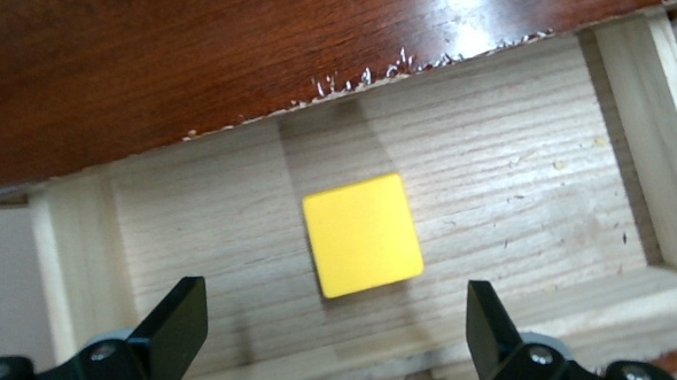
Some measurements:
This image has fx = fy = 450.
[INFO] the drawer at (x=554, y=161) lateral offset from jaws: 12 cm right.
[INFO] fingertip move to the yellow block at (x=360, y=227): 1 cm right, 1 cm up, 5 cm forward.
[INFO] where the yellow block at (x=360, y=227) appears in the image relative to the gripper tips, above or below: Above.
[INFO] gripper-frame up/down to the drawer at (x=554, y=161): 3 cm up.
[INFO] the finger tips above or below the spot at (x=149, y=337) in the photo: Above.
